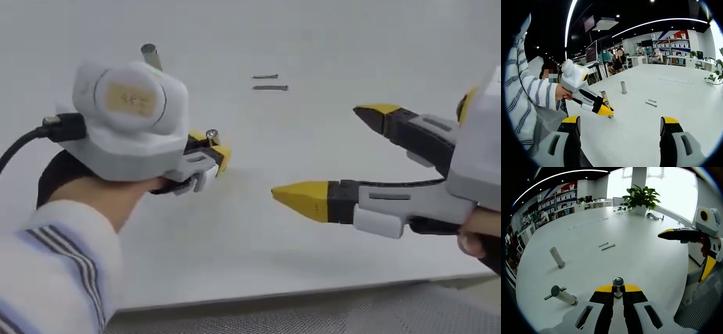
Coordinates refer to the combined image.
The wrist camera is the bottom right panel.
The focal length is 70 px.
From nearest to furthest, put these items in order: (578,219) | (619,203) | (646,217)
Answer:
(578,219) < (646,217) < (619,203)

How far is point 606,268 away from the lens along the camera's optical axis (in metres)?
0.186

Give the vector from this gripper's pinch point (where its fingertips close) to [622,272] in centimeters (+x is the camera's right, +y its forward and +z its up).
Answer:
(1.1, 6.4, 0.7)

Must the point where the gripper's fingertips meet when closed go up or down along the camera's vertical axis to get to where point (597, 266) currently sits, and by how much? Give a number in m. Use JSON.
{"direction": "up", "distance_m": 0.021}

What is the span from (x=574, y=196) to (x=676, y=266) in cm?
527.8

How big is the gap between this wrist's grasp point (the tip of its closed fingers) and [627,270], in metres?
0.075

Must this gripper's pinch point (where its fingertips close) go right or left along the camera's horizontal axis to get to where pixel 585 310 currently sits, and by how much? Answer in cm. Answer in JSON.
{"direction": "left", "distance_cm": 3.2}

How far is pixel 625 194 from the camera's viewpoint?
2456 mm

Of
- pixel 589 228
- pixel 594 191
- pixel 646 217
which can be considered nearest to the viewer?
pixel 589 228

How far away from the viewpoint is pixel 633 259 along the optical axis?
216 mm

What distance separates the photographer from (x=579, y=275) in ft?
0.531

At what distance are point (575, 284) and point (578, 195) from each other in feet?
17.615

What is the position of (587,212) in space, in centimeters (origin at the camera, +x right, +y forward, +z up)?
(-32.5, 68.3, 43.5)

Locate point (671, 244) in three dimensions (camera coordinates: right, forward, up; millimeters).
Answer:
(291, 309, 41)

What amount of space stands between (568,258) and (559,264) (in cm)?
4.4

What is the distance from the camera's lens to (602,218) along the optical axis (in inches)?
19.95

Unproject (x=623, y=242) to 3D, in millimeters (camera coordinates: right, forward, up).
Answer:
(25, 276, 35)

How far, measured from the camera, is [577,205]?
1952 mm

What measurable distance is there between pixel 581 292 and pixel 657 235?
0.431 metres

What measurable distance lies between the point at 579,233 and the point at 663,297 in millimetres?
403

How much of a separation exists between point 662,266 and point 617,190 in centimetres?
381.8

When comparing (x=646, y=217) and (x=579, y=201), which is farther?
(x=579, y=201)

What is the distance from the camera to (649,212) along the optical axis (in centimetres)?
67.0

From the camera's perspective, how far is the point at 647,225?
1.556 ft

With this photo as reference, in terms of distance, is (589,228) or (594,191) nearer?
(589,228)

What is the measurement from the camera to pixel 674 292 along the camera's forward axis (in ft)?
0.426
